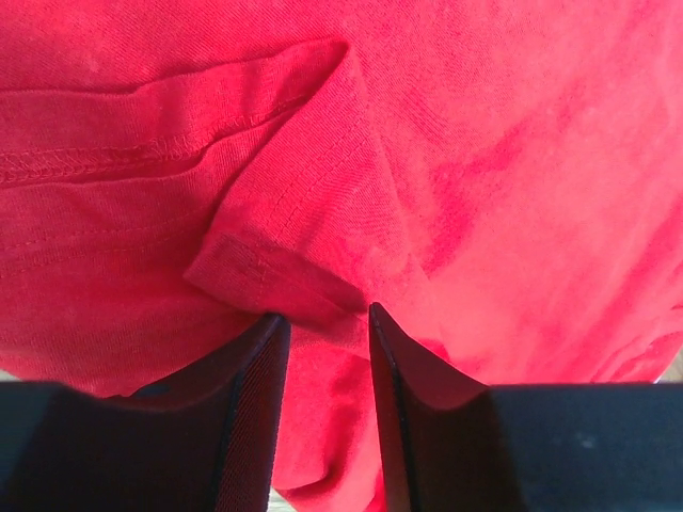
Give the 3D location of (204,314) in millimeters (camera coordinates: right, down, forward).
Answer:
(-45, 17, 134)

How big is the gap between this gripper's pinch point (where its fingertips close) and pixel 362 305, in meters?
0.015

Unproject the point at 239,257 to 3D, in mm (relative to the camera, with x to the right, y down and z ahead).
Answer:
(-32, -1, 127)

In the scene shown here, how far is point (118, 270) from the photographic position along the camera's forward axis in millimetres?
116

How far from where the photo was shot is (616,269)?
0.268 metres

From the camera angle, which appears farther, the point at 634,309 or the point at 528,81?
the point at 634,309

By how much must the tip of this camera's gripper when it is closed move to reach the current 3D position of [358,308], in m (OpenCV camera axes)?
(0.011, -0.001, 0.007)

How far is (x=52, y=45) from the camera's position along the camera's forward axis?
88mm

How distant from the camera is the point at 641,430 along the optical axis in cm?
3.1

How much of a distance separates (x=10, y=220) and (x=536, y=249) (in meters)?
0.212

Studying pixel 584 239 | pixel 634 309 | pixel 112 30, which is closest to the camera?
pixel 112 30

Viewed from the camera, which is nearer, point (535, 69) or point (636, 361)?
point (535, 69)

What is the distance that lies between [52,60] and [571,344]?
31.9cm

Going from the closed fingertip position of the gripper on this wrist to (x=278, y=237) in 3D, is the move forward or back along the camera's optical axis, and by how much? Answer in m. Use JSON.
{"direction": "back", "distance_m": 0.020}

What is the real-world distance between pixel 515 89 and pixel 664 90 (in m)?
0.101

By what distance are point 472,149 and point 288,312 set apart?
0.299 feet

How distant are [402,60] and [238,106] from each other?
0.173 ft

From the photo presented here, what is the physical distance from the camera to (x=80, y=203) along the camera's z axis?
10.3 cm

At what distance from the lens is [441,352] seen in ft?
0.688

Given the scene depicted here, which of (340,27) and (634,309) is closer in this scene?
(340,27)

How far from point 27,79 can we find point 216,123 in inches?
1.58

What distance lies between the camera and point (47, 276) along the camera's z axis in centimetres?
10.7

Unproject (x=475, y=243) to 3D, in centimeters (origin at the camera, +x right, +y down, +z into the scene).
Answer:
(5.8, -0.8, 18.6)

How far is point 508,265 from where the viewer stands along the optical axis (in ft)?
0.683

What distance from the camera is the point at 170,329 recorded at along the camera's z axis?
129 millimetres

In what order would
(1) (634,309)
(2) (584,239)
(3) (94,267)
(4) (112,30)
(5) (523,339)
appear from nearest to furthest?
(4) (112,30) < (3) (94,267) < (2) (584,239) < (5) (523,339) < (1) (634,309)

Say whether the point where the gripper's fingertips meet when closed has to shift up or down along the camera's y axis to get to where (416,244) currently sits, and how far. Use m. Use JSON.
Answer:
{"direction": "up", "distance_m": 0.025}
